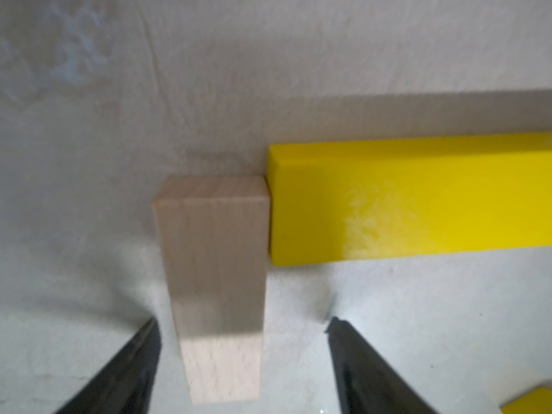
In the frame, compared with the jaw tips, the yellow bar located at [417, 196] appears higher.
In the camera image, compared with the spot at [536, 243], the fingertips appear lower.
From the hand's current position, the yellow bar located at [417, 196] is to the right.
